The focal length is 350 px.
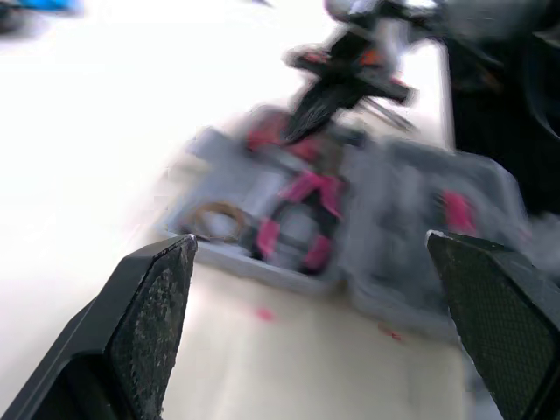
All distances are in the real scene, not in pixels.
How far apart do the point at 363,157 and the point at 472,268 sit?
0.783 ft

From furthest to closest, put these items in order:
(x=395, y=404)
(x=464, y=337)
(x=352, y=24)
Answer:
(x=352, y=24) > (x=395, y=404) > (x=464, y=337)

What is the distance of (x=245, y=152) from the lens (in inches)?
12.14

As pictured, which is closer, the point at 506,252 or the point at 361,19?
the point at 506,252

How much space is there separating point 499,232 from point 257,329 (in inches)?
7.47

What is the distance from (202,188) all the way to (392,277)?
157 millimetres

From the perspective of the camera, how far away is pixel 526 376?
0.063 meters

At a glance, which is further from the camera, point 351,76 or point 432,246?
point 351,76

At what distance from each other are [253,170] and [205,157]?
0.042m

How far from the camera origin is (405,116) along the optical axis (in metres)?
0.411

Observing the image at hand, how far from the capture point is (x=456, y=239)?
90 millimetres

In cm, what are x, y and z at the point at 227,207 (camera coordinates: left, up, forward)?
(4.2, 0.3, 24.8)

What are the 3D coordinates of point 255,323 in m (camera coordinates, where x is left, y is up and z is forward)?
(0.019, -0.067, 0.205)

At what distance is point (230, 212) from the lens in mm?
247

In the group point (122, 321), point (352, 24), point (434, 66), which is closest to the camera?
point (122, 321)

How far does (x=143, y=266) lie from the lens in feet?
0.232

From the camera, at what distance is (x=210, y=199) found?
0.265 meters

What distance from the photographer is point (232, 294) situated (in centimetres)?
21.7

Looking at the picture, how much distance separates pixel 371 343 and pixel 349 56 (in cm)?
21.2

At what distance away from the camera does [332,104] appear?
0.268 metres

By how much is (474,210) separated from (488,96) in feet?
2.382

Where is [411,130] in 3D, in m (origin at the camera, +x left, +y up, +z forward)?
(-0.141, 0.092, 0.388)

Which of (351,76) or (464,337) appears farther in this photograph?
(351,76)
